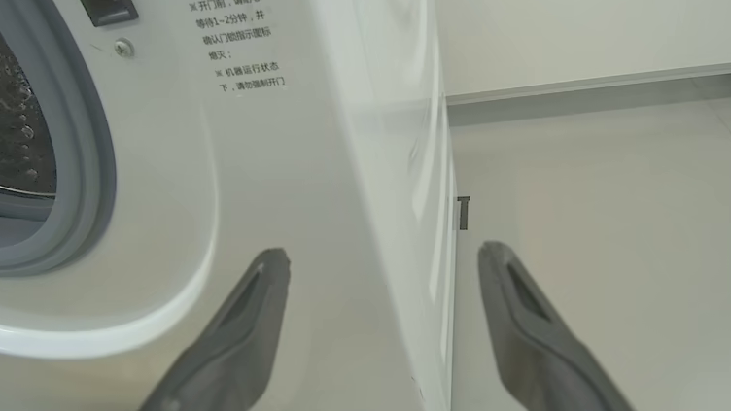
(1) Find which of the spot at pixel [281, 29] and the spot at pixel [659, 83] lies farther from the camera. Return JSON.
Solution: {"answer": "spot at pixel [659, 83]"}
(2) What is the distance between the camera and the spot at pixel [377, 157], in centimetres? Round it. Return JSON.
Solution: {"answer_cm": 23}
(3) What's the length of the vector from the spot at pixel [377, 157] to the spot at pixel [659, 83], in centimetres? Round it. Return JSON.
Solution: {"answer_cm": 86}
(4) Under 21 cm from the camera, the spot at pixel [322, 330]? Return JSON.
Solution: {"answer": false}
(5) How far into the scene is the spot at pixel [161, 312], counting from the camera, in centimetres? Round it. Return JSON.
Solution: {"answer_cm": 34}
